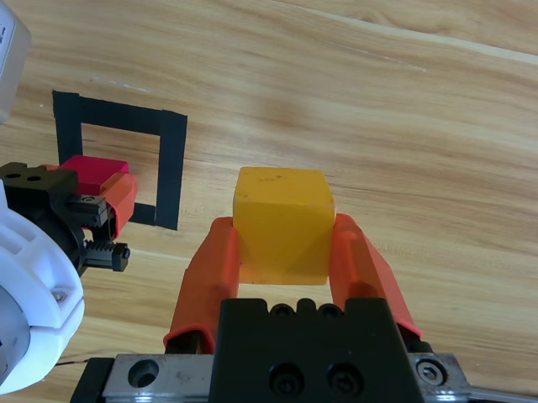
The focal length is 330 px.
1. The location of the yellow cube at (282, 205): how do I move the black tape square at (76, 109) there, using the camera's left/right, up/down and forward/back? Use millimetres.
right by 155 millimetres, down by 75 millimetres, back by 124 millimetres
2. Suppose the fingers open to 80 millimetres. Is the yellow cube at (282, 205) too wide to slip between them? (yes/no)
no
